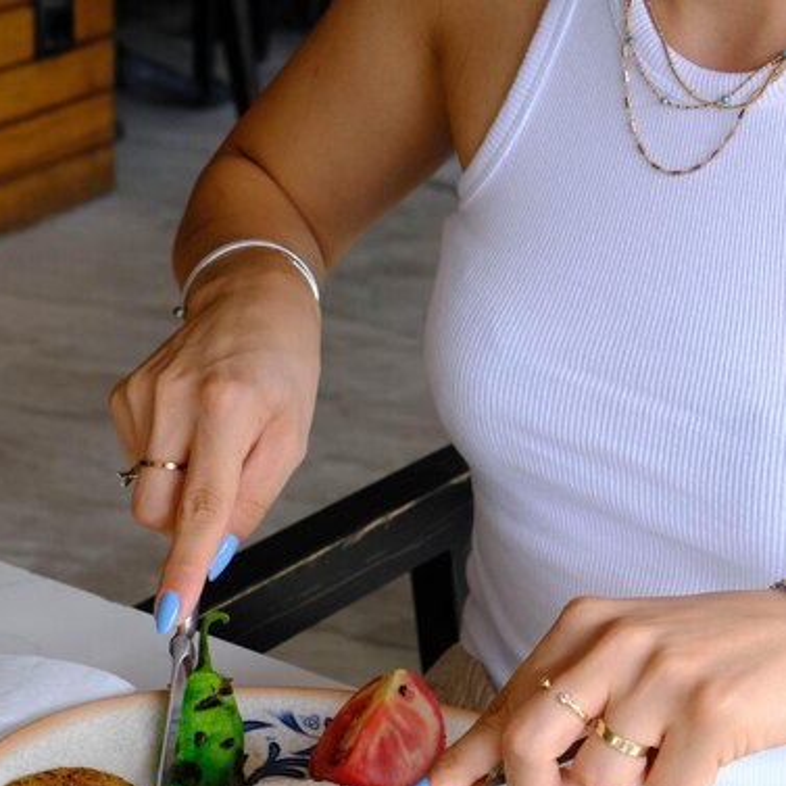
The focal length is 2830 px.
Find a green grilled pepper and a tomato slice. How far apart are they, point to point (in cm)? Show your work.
Green grilled pepper: at (207, 734), depth ≈ 105.6 cm
Tomato slice: at (382, 737), depth ≈ 104.5 cm
Offset in the image plane ≈ 6.5 cm
Depth offset = 105.6 - 104.5 = 1.1 cm
Straight-line distance = sqrt(offset in the image plane^2 + depth offset^2) = sqrt(6.5^2 + 1.1^2) = 6.6 cm
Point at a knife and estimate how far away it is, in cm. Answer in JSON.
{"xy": [167, 762], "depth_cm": 101.6}
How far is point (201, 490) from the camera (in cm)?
102.3
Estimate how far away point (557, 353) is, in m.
1.176
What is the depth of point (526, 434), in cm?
118.8
